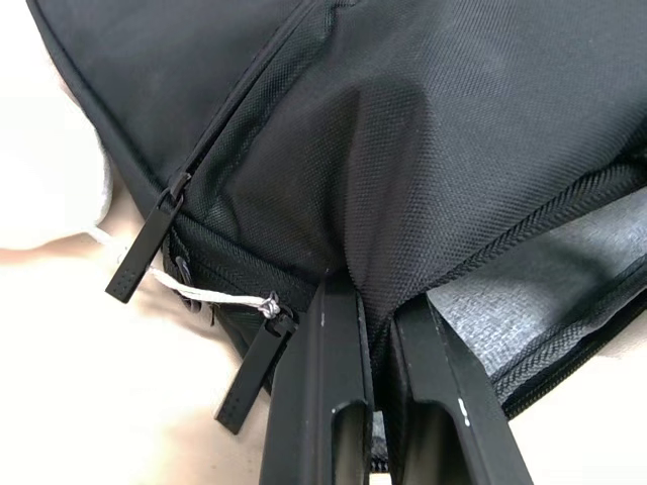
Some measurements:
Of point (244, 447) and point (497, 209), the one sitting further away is point (244, 447).
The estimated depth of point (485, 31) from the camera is 8 cm.
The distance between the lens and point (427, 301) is 7 cm.
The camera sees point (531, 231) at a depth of 8 cm.
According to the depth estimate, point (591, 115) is 8 cm from the camera.
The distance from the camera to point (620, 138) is 8 cm.
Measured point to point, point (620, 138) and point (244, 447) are 12 cm apart.
